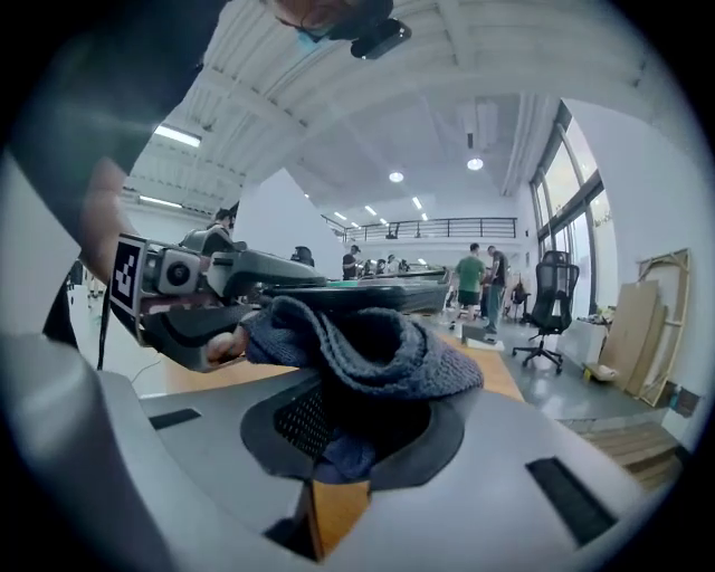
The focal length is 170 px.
### Compute the depth of the spot at pixel (467, 186) in camera coordinates. (Unit: feet) Return JSON.
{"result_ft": 16.6}

### Compute the depth of the spot at pixel (260, 218) in camera coordinates. (Unit: feet) Return JSON.
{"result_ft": 10.2}

### Compute the depth of the spot at pixel (269, 164) in camera coordinates. (Unit: feet) Return JSON.
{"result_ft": 7.5}

### Compute the depth of the spot at pixel (484, 156) in camera coordinates. (Unit: feet) Return JSON.
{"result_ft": 12.5}

